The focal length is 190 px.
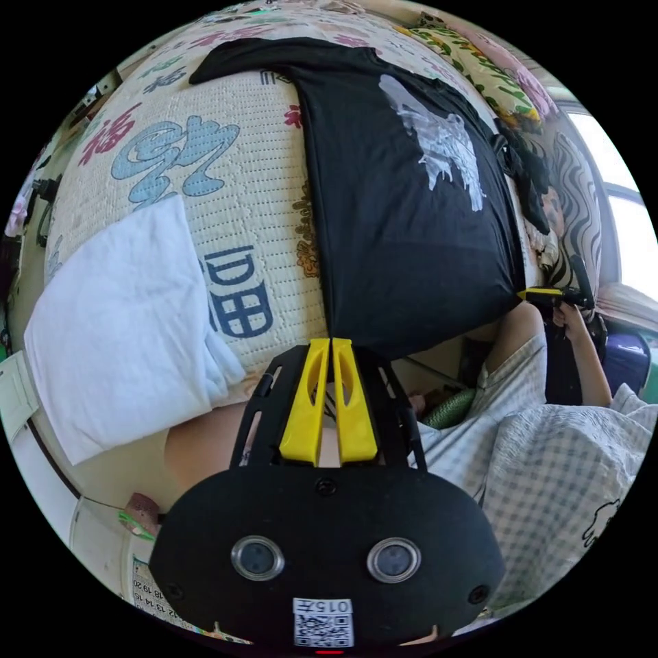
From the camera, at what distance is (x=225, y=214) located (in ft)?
0.53

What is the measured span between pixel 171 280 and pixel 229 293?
60 millimetres

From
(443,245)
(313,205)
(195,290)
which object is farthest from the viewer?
(443,245)

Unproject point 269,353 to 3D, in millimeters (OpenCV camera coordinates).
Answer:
(-66, 17, 198)

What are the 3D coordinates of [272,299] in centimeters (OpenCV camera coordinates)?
(-6.2, -3.8, 19.3)

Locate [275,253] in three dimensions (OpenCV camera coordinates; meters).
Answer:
(-0.059, -0.087, 0.187)

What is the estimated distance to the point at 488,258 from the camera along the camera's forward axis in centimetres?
31.9

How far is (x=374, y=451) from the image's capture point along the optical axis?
60 millimetres

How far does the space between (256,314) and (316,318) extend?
65mm

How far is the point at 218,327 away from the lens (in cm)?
17.4

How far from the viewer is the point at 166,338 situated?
134 mm

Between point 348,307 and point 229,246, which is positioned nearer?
point 229,246

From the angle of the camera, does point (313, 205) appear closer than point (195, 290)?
No

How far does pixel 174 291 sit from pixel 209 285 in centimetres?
3.7

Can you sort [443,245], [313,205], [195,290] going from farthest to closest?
1. [443,245]
2. [313,205]
3. [195,290]

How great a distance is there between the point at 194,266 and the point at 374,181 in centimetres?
23.7

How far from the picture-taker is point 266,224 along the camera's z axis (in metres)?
0.18

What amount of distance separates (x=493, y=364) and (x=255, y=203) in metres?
0.63

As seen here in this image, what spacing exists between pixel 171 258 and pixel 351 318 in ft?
0.68

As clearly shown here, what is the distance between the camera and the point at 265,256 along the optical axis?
0.601ft

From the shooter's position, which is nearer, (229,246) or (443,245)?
(229,246)

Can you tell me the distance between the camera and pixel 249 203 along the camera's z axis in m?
0.17

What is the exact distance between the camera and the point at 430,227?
0.812ft
